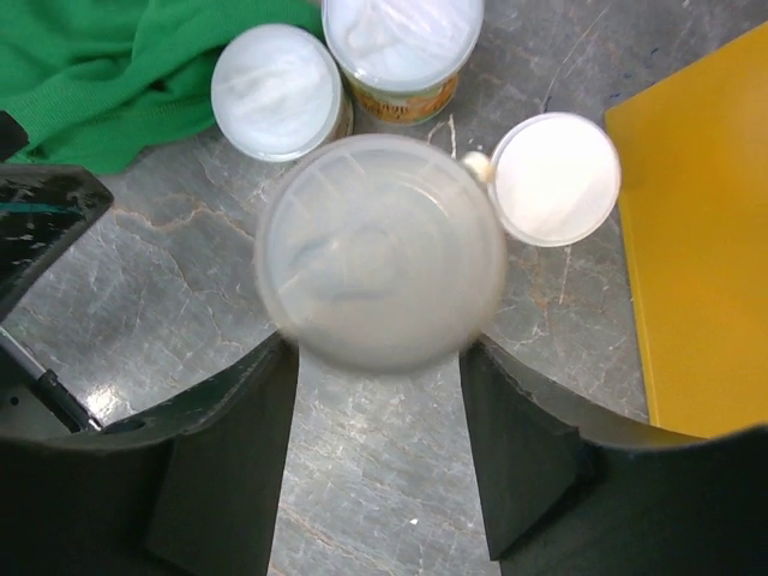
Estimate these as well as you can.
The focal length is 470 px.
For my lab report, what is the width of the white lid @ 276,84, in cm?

Approximately 6.8 cm.

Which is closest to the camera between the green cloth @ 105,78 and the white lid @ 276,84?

The white lid.

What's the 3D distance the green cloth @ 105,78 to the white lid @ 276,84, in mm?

Approximately 120 mm.

